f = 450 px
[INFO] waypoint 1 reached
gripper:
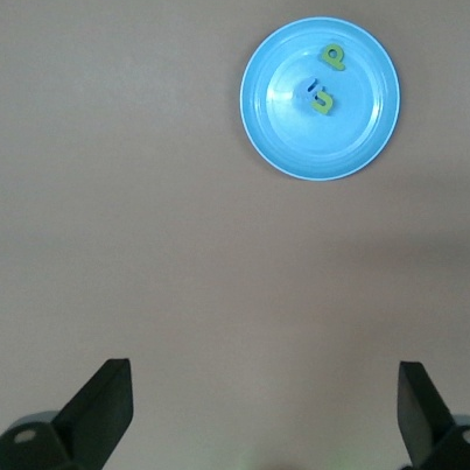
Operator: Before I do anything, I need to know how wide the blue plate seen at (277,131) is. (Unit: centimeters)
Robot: 20.1 centimeters
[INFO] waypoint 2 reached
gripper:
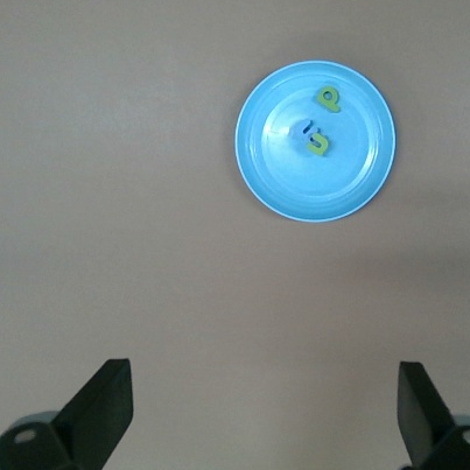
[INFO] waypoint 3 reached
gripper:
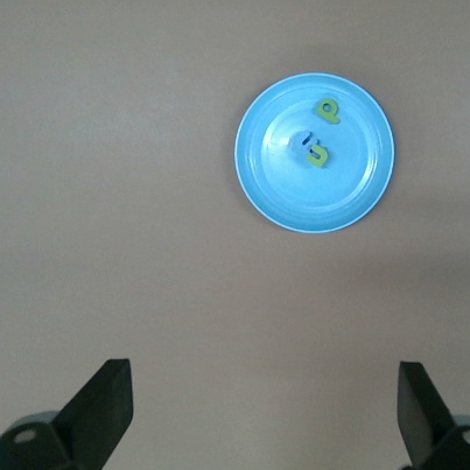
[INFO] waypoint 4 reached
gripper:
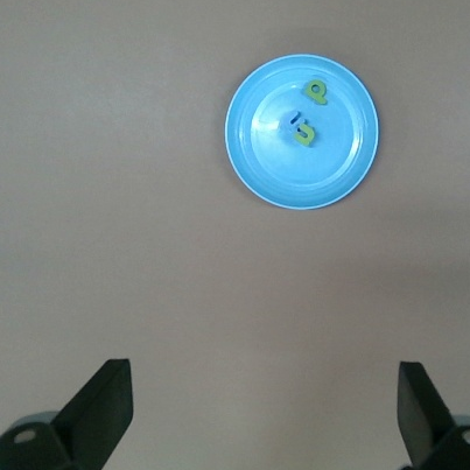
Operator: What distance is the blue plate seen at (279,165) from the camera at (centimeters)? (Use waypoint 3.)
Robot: 59.1 centimeters
